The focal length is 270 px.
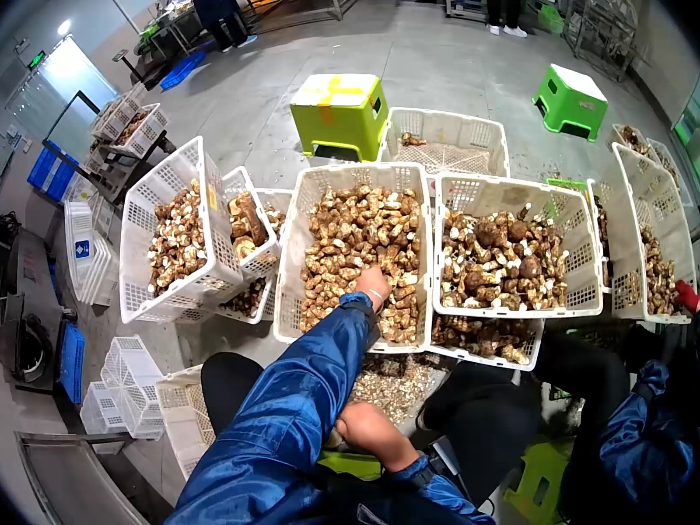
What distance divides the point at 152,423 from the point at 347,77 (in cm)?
184.0

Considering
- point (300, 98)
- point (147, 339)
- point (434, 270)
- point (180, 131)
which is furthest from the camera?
point (180, 131)

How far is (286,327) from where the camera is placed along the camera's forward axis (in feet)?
2.141

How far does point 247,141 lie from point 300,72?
33.01 inches

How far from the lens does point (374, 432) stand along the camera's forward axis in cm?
33.9

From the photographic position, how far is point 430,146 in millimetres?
1115

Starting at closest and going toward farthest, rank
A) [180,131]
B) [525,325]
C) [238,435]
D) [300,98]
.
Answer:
[238,435]
[525,325]
[300,98]
[180,131]

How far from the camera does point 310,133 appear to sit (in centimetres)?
109.8

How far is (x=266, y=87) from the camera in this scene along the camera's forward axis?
1.678 m

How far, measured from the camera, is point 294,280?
0.699 m

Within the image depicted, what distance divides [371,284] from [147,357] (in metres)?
1.248

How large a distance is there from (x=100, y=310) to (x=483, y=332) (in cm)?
218.3

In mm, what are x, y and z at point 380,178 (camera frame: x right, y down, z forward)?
(89, -244, 750)

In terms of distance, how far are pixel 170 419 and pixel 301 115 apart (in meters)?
1.373

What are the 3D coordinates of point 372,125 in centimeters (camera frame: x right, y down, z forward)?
(9.1, -54.2, 95.8)

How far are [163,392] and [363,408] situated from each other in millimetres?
978

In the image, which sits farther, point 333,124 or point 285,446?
point 333,124

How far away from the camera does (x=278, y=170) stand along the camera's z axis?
1242 millimetres

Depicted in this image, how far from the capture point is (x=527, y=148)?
104.5 cm

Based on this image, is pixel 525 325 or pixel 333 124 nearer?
pixel 525 325

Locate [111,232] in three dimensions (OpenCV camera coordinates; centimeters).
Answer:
(-205.1, -25.4, 161.4)

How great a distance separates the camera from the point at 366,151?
1.050 meters

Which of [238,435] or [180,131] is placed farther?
[180,131]
